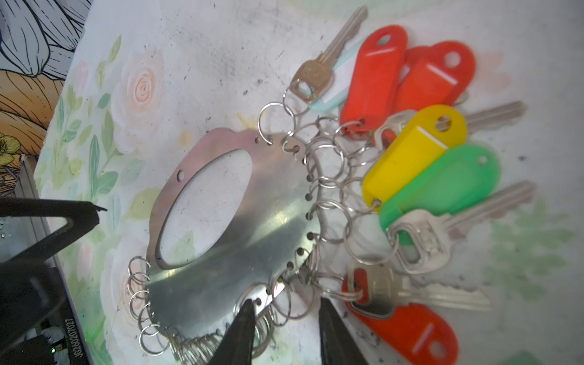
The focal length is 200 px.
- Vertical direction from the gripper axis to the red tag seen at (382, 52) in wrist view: Up
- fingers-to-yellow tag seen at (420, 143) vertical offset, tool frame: Up 6.6 cm
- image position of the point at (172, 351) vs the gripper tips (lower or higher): Lower
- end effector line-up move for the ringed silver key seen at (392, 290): Right 5.0 cm, up 0.8 cm
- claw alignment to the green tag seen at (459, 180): Right 7.1 cm, up 5.5 cm
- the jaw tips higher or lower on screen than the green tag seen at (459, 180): Lower
